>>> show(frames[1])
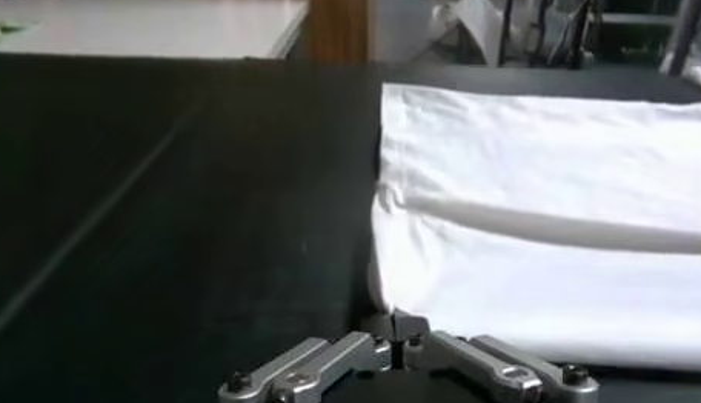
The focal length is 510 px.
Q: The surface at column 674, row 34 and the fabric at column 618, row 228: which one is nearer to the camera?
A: The fabric at column 618, row 228.
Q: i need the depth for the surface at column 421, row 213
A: Approx. 0.312 m.
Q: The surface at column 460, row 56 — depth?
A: Approx. 3.461 m.
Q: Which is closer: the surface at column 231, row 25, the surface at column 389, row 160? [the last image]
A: The surface at column 389, row 160.
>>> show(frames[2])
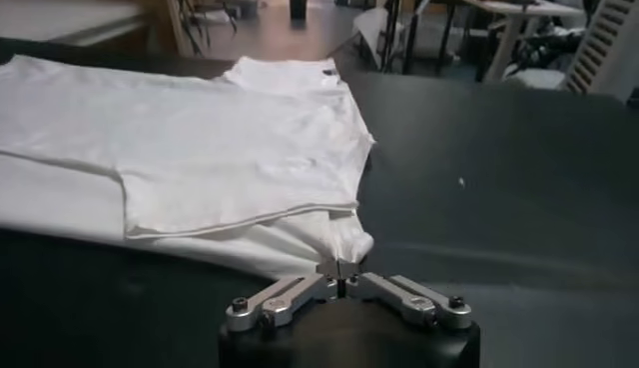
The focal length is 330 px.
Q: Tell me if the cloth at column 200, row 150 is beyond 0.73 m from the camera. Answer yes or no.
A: No.
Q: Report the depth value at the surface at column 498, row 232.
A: Approx. 0.282 m.
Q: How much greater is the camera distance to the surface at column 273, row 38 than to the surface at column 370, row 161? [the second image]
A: Approx. 3.550 m.
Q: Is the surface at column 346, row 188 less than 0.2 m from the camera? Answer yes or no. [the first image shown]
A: No.
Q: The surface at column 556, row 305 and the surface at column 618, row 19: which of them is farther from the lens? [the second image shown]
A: The surface at column 618, row 19.
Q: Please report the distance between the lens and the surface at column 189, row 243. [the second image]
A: Approx. 0.257 m.
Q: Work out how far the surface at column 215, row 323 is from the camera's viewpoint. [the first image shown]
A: Approx. 0.238 m.
